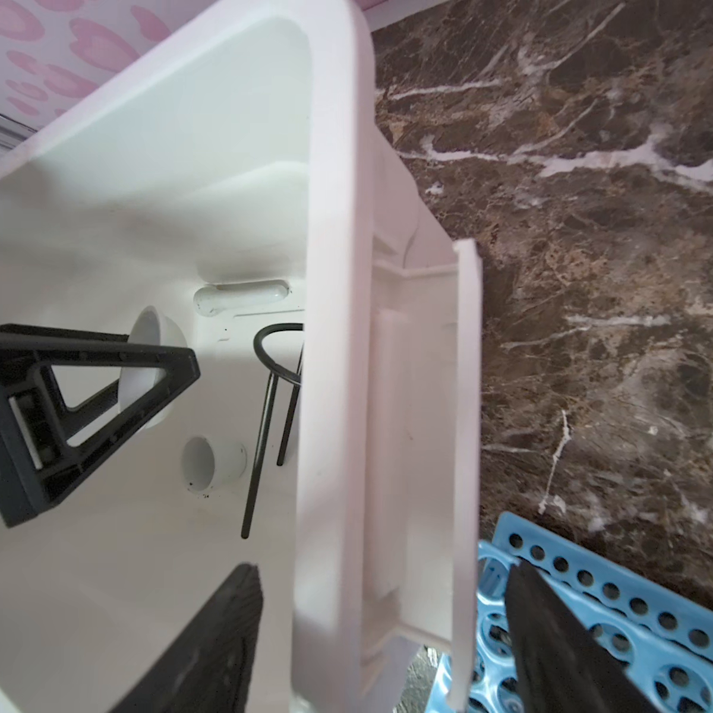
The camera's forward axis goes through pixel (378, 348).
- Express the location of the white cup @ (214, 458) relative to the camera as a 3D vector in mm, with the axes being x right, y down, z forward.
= (-125, 72, 303)
